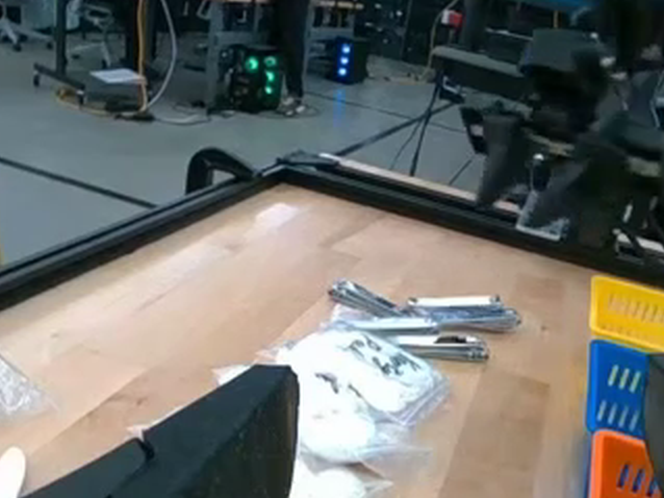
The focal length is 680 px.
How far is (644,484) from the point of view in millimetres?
312

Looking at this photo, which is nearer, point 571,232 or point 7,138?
point 571,232

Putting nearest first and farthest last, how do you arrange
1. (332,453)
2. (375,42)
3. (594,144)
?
1. (332,453)
2. (594,144)
3. (375,42)

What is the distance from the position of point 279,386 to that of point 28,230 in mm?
2327

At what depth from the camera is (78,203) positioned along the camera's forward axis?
2.486 m

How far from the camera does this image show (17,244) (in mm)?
2117

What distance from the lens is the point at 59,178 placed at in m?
2.675

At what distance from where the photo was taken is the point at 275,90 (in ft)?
12.247

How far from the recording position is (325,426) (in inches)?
15.45

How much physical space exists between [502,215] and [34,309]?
0.532m

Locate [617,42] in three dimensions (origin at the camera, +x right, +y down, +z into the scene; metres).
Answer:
(0.213, -0.154, 0.484)

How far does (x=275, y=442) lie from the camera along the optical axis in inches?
3.61

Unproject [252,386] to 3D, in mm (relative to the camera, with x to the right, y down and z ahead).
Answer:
(-10, 19, 92)

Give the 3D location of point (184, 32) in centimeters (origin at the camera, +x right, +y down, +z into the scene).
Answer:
(-78.9, -117.4, 377.7)

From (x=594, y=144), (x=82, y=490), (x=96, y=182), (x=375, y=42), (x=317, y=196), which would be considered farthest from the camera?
(x=375, y=42)

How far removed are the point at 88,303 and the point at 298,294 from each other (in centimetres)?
16.1

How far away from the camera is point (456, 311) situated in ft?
1.878

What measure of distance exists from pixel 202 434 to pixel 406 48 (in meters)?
4.362

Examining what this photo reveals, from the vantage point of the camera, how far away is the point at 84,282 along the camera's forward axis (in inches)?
21.01

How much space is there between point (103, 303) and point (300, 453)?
21.2cm

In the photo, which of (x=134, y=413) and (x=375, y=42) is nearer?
(x=134, y=413)

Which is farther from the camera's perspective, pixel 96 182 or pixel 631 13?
pixel 96 182

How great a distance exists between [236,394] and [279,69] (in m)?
3.735
